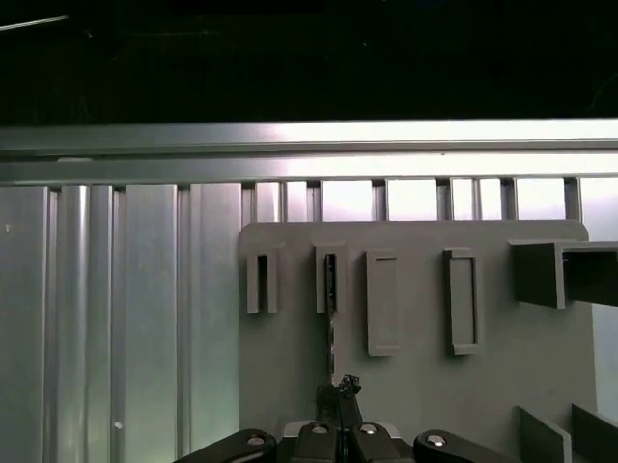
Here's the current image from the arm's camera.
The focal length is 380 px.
How far apart are the ram at 330,329 and pixel 558,96 in real space, point to point?
Around 110 cm.
Work out how far the ram at 330,329 is from the camera's viewpoint.
22 cm, roughly.
Give me the range from the camera to pixel 19,204.
It's roughly 23 cm from the lens.
Estimate the distance from the camera to pixel 129,146.
The camera is 23 cm from pixel 129,146.
Would you say pixel 543,150 or pixel 558,96 is farther from the camera?
My answer is pixel 558,96.
the depth at pixel 500,398?
Estimated at 22 cm.
If I'm looking through this camera, how far away is pixel 541,418?
About 20 cm from the camera.
Range to pixel 447,138?
Approximately 23 cm.
